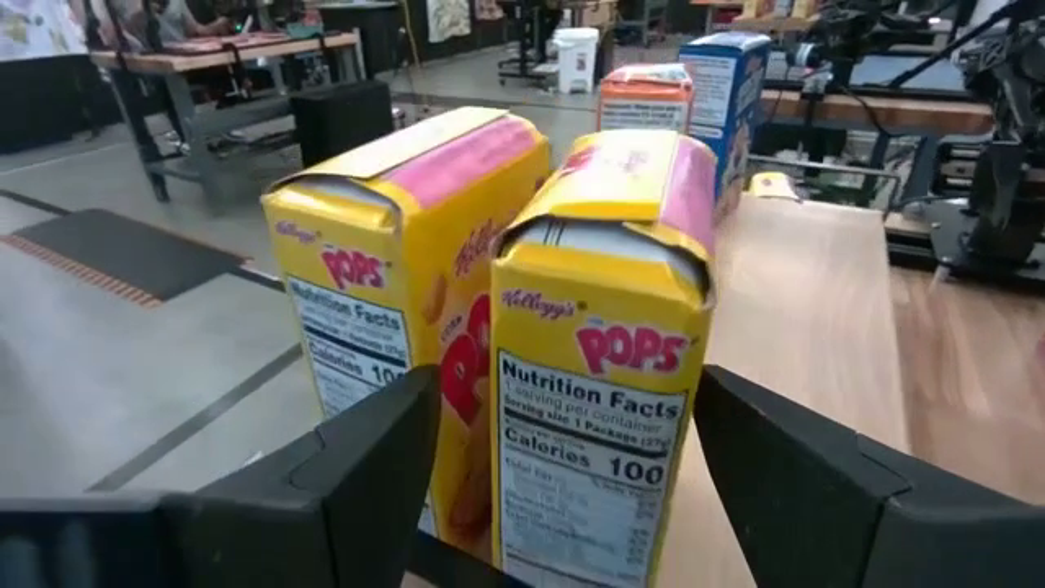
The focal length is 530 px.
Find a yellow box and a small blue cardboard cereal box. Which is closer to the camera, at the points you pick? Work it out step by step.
Yellow box: pixel (604, 293), depth ≈ 8.3 cm
Small blue cardboard cereal box: pixel (724, 57), depth ≈ 32.4 cm
Depths: 8.3 < 32.4
Answer: yellow box
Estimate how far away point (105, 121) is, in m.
4.316
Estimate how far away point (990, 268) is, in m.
0.581
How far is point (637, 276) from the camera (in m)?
0.082
